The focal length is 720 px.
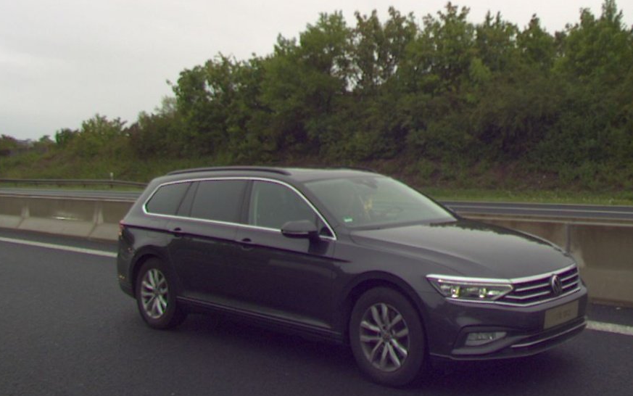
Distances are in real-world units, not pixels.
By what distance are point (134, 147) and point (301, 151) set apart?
69.9 feet

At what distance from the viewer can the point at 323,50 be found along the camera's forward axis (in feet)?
151

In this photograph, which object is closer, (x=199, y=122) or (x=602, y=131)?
(x=602, y=131)

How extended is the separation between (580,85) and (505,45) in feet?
23.5

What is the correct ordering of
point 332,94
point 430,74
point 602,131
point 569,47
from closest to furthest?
1. point 602,131
2. point 569,47
3. point 430,74
4. point 332,94

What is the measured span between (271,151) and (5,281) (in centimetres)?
3867

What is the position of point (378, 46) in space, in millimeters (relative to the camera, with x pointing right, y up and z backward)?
(3937, 9255, -44581)

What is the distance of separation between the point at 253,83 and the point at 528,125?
22704 millimetres

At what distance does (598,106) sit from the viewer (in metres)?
32.4

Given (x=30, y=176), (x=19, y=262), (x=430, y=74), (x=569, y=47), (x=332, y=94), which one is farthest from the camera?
(x=30, y=176)

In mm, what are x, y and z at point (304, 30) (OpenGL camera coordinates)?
(-665, 10618, -46696)

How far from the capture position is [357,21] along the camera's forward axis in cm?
4470

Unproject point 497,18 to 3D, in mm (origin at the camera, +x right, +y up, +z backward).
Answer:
(10610, 10218, -41053)

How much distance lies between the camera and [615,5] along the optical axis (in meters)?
34.4

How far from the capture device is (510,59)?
4060cm

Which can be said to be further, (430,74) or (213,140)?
(213,140)

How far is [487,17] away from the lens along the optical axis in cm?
4114

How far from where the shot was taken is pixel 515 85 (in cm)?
3880

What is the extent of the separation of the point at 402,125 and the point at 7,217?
24321 millimetres

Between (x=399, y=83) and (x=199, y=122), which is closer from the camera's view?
(x=399, y=83)

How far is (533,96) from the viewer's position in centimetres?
3370

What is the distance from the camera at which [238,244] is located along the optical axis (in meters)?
6.08

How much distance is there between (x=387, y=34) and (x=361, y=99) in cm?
431
